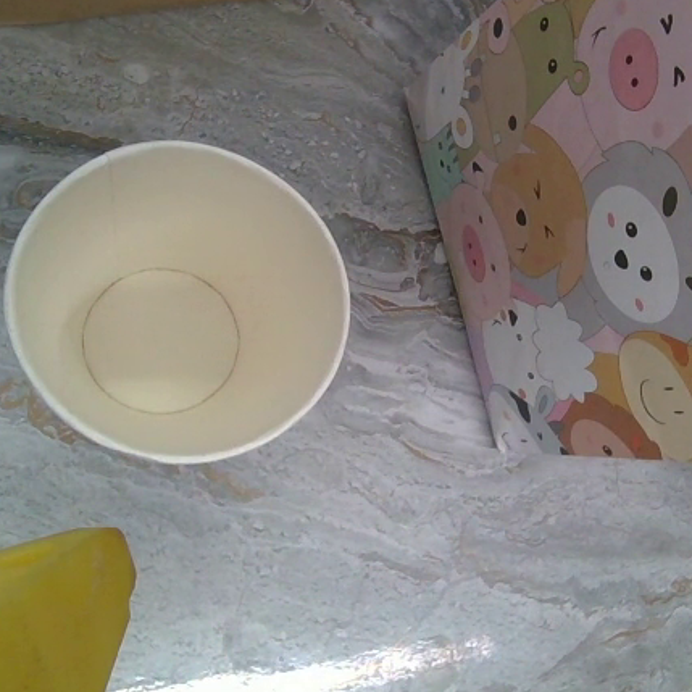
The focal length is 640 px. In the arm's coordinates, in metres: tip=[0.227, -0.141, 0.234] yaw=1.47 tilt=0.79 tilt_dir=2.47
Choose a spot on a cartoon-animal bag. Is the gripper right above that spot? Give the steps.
Cartoon-animal bag: pixel (679, 139)
Where the gripper would land: (214, 483)
Offset right in the image ≈ 0.108 m
Offset up in the image ≈ 0.111 m
Image right, in the arm's axes = (cos(yaw), sin(yaw)) = (cos(1.47), sin(1.47)) = (0.101, 0.995)
Image up, in the arm's axes = (-sin(yaw), cos(yaw)) = (-0.995, 0.101)
Move = offset right × image right + offset up × image up = 0.108 × (0.101, 0.995) + 0.111 × (-0.995, 0.101) = (-0.100, 0.119) m
New position = tip + move = (0.227, -0.141) + (-0.100, 0.119) = (0.127, -0.022) m
Distance to move = √((-0.100)² + 0.119²) = 0.155 m
Lined up (within 0.02 m)? 0.155 ≥ 0.02, so no
